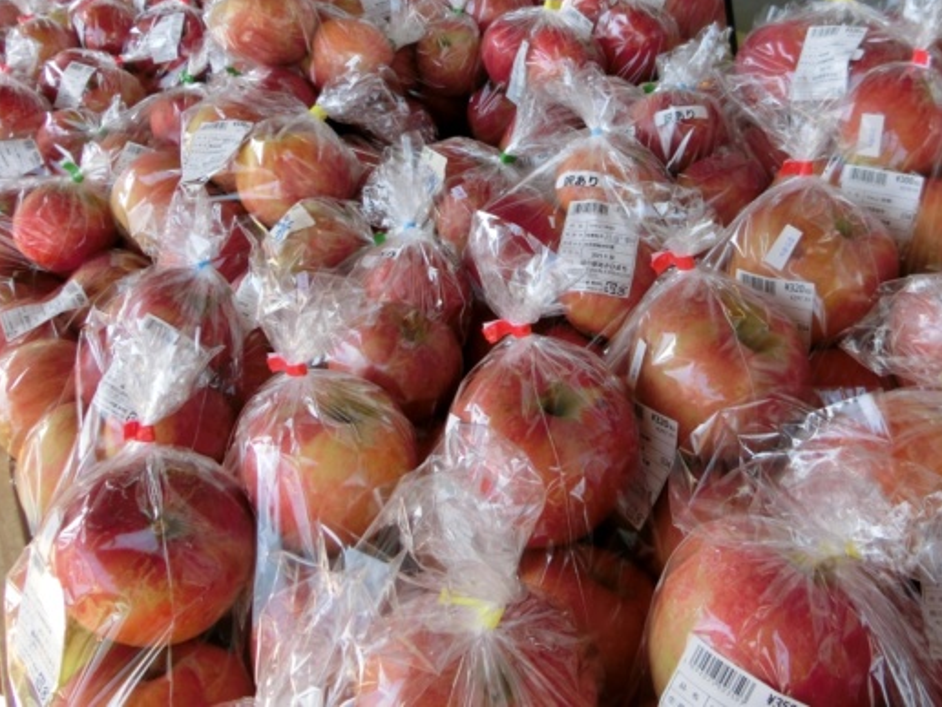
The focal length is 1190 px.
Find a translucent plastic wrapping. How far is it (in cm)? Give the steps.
Position in the image: (546, 386)
Endpoints: (491, 218), (590, 528)
Apparent size = √((590 - 491)² + (528 - 218)²) = 325 px
Physical size ≈ 15.2 cm
Depth = focal length · physical size / apparent size = 1190 · 15.2 / 325 = 55.7 cm
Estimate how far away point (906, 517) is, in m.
0.461
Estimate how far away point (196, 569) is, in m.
0.509
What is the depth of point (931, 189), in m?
0.700
